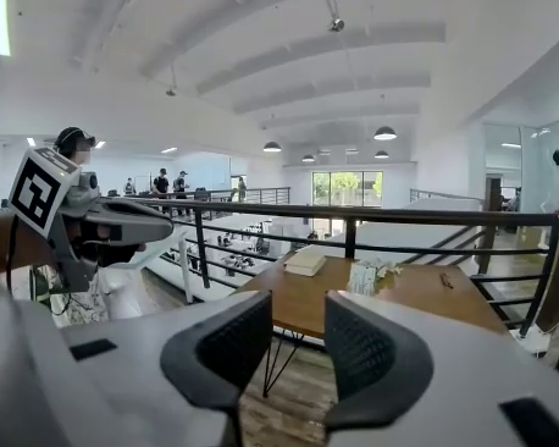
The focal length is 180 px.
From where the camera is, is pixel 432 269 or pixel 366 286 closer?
pixel 366 286

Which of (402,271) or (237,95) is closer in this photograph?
(402,271)

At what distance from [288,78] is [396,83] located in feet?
8.49

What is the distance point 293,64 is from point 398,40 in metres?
2.12

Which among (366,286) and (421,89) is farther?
(421,89)

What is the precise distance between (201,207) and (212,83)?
390.3 centimetres

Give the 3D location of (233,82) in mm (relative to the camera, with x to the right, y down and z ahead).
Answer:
(-1190, -3319, 3645)

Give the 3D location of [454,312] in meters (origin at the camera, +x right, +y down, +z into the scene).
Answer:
(0.584, 0.331, 0.452)

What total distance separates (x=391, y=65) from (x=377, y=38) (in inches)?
38.10

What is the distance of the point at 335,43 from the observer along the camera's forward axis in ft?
7.41

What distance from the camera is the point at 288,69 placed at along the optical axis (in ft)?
10.45

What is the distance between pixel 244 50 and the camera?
2628 millimetres

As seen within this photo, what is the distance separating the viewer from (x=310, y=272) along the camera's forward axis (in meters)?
0.85

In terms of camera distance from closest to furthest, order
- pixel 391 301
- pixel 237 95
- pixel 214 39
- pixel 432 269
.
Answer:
pixel 391 301 < pixel 432 269 < pixel 214 39 < pixel 237 95

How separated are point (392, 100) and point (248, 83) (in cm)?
392.0

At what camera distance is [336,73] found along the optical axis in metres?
3.23

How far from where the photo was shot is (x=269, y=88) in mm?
4040

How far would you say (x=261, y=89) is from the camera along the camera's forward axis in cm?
408.4

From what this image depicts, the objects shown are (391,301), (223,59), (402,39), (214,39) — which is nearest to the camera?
(391,301)

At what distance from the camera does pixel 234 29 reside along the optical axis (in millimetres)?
2053

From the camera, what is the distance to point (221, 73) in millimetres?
3385

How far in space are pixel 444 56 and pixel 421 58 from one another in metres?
0.56

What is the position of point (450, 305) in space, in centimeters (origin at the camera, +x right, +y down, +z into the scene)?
(60.2, 32.4, 48.6)
